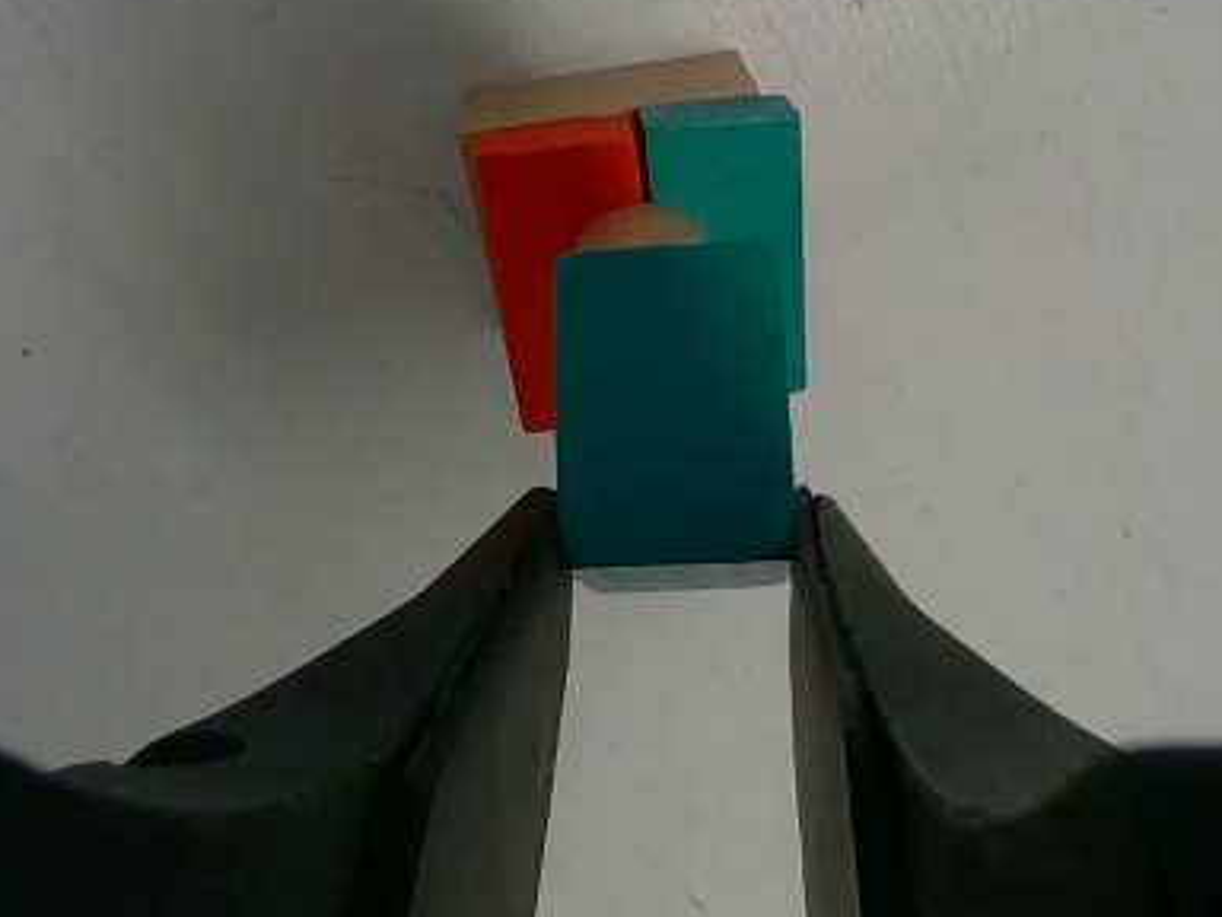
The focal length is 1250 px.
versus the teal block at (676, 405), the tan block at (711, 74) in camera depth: farther
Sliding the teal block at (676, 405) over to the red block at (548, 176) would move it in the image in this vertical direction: up.
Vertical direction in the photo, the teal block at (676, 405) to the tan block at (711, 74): up.
